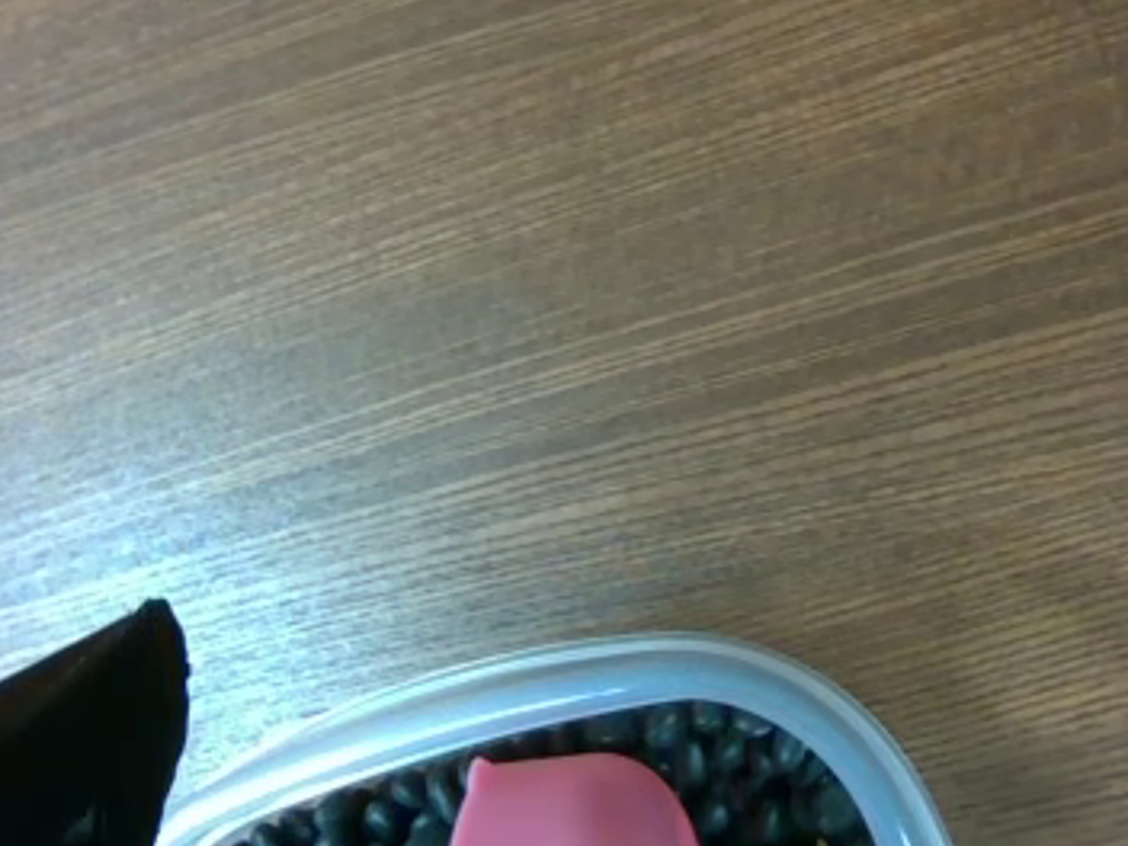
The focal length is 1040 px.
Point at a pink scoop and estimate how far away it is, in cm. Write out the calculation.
Pixel: (568, 809)
Edge pixels: (463, 810), (684, 810)
Size in pixels = 684 - 463 = 221 px
True size ~ 4.1 cm
Distance from the camera = focal length * true size / size in pixels = 1040 * 4.1 / 221 = 19.3 cm
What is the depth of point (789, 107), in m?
0.271
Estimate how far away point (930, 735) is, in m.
0.231
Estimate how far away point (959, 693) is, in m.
0.231
